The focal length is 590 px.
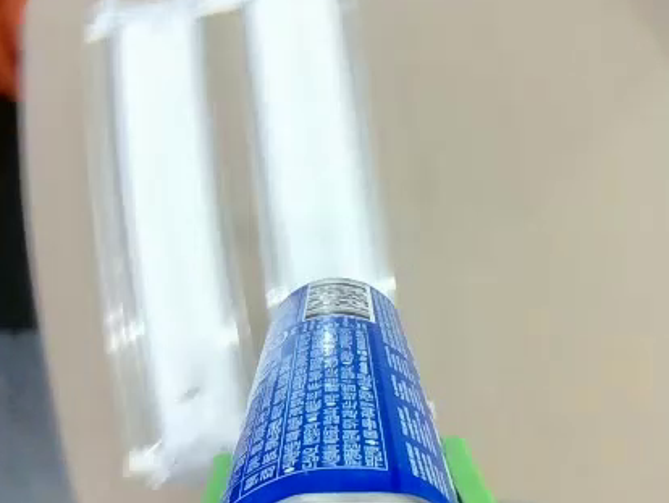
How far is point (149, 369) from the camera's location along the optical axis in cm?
44.3

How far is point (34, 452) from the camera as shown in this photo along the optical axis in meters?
1.308

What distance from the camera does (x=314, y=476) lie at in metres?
0.094

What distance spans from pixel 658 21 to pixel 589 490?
0.442 m

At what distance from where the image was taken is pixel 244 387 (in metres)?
0.448

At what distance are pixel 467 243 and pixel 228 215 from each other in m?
0.191

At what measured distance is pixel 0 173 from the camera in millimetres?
938

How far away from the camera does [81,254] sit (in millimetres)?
452

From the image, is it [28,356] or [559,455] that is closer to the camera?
[559,455]

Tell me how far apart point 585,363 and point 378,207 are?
0.717ft

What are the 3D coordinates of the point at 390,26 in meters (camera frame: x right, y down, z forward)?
(0.047, -0.189, 0.470)

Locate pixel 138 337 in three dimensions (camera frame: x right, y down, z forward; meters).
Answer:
(-0.157, 0.067, 0.448)

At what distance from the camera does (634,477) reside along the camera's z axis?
45.7 centimetres

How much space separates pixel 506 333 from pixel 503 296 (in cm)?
3.0

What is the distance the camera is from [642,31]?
47.8 cm

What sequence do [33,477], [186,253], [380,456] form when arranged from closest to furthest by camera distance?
[380,456], [186,253], [33,477]

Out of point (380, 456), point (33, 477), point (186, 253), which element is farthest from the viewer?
point (33, 477)

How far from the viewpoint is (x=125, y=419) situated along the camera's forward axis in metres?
0.447

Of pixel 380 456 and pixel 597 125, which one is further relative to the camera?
pixel 597 125

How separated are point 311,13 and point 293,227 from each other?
0.181 m

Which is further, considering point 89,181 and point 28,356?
point 28,356

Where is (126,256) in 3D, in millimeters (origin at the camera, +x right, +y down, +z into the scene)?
(-167, 2, 453)

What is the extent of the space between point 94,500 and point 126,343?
14.4cm
